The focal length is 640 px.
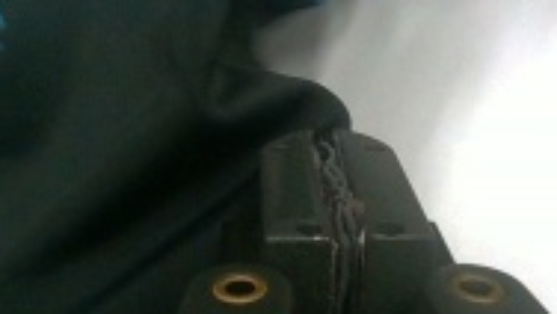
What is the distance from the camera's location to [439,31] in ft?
0.604

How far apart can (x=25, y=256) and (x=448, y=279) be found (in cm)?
10.0

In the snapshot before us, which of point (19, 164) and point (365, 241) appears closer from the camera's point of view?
point (365, 241)

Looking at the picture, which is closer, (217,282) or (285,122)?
(217,282)

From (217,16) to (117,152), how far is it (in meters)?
0.037

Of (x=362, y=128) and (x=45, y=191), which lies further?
(x=362, y=128)

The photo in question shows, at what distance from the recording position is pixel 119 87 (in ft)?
0.463

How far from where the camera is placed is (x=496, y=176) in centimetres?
16.0

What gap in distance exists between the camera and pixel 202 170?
5.31 inches

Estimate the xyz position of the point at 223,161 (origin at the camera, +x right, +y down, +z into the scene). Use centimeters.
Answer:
(-1.2, 0.1, 13.5)

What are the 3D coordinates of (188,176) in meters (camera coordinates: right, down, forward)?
(-0.019, 0.004, 0.135)

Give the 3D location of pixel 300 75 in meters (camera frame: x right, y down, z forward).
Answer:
(0.006, -0.023, 0.182)

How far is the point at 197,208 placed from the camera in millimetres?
135

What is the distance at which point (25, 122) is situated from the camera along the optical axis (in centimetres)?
16.2

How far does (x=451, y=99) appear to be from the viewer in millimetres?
172

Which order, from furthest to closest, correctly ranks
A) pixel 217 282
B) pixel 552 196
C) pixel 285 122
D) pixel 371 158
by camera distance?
pixel 552 196
pixel 285 122
pixel 371 158
pixel 217 282

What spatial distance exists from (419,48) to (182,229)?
89mm

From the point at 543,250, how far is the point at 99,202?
101mm

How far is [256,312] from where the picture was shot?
0.067 m

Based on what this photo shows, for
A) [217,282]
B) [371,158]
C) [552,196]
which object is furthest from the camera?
[552,196]

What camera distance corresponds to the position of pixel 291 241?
0.258 ft

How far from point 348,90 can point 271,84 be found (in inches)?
1.88
